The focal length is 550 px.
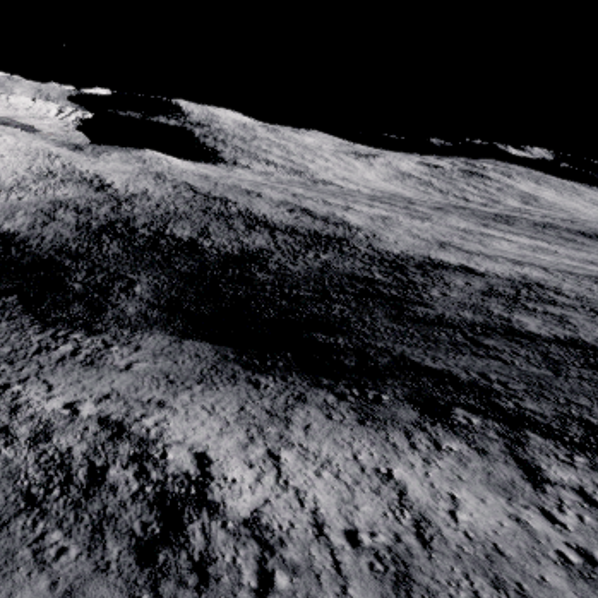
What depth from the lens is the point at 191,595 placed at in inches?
495

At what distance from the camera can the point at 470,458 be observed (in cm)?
2277

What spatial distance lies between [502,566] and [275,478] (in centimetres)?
721

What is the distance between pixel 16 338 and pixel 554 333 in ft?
132

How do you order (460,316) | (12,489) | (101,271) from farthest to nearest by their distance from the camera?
(101,271) → (460,316) → (12,489)

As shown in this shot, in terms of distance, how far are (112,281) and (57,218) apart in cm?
2617

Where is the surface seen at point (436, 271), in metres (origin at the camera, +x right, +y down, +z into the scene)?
(15.90, -3.38, 68.00)

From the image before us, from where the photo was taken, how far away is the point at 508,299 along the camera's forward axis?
56068mm

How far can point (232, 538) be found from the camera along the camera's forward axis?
1512 centimetres

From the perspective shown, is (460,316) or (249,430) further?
(460,316)

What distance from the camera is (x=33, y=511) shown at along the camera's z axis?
14962mm

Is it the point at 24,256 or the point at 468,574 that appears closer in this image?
the point at 468,574

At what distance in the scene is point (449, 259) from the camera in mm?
78459

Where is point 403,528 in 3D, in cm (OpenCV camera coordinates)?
(294, 674, 1692)

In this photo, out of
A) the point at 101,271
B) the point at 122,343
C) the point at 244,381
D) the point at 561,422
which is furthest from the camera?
the point at 101,271

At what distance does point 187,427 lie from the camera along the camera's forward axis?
23.2 m

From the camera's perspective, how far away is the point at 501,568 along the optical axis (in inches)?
615

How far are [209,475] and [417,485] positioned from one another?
718 centimetres

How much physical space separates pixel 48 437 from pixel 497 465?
17.3m

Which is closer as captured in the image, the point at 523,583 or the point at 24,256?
the point at 523,583

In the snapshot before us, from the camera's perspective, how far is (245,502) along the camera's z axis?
1721 centimetres

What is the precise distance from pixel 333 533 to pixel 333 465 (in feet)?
15.8

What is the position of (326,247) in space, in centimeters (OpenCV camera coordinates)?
(333, -720, 7669)
